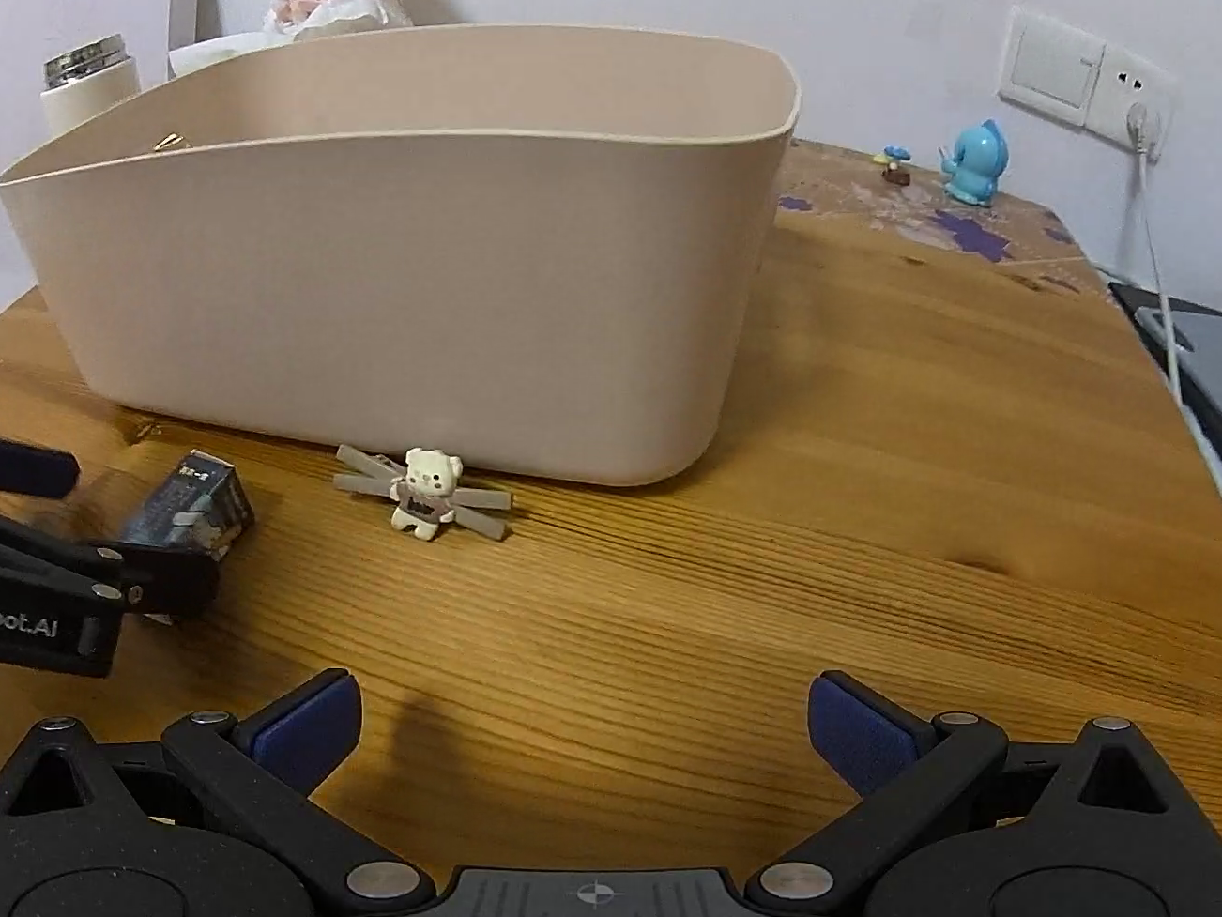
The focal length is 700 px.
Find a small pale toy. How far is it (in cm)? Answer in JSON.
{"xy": [423, 488], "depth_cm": 20.5}
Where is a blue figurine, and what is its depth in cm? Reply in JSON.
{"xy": [982, 154], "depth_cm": 42.8}
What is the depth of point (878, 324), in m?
0.313
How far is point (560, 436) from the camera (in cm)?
20.3
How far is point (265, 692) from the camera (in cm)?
17.4
